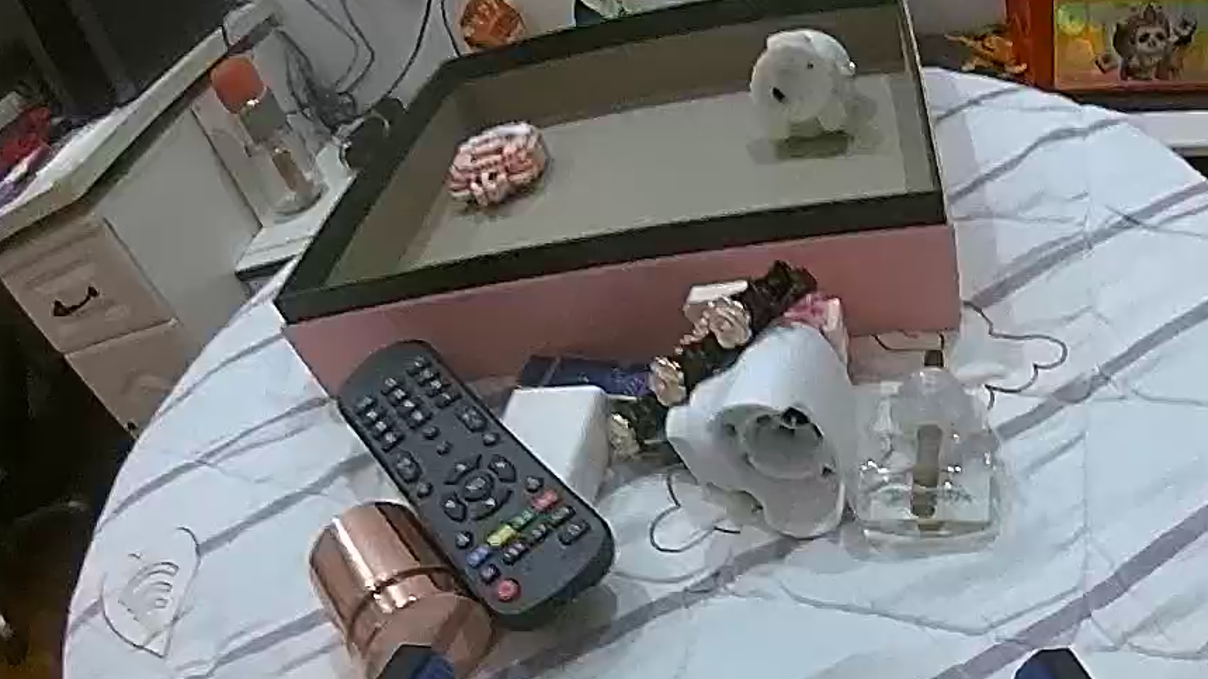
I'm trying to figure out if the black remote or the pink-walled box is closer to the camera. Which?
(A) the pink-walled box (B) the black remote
(B) the black remote
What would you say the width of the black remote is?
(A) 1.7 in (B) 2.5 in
(A) 1.7 in
